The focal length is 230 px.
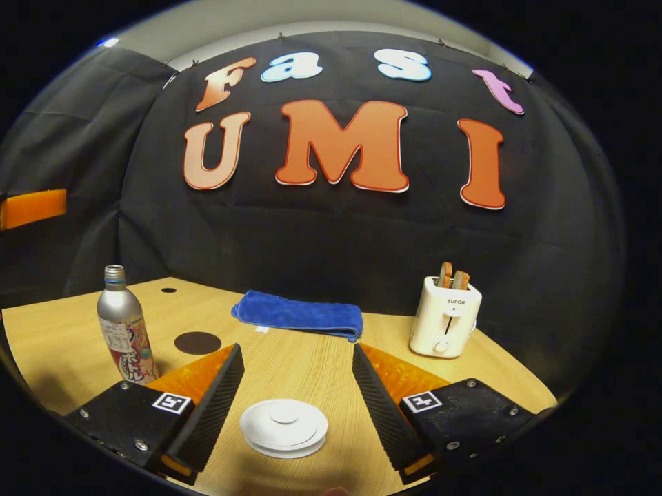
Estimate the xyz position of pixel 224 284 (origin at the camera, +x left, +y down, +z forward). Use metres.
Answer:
(0.366, 0.143, 0.685)

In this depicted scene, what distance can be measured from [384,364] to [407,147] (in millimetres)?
585

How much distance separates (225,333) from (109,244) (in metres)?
0.875

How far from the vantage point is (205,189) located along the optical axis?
640 millimetres

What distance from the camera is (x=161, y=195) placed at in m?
0.682

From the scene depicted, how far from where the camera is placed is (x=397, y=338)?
476mm

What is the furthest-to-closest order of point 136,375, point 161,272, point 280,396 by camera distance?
point 161,272
point 280,396
point 136,375

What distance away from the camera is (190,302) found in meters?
0.541

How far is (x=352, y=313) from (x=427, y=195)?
40.8cm

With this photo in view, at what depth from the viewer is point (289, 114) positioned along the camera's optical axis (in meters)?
0.553

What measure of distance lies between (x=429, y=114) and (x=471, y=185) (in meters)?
0.262

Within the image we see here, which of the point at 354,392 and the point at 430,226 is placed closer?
the point at 354,392

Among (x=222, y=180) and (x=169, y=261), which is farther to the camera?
(x=169, y=261)

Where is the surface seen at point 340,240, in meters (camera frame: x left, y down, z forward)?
(-0.028, -0.022, 0.598)

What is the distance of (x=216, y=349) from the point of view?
343mm

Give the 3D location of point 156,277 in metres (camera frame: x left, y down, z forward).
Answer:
(0.771, 0.147, 0.745)

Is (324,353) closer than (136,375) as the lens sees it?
No

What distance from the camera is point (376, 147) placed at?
53.0cm

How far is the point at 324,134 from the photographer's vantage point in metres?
0.547

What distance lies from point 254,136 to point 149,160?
0.603 m

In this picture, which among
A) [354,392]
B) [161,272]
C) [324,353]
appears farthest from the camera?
[161,272]

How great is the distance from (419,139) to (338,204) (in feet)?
1.058

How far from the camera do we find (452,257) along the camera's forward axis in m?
0.548
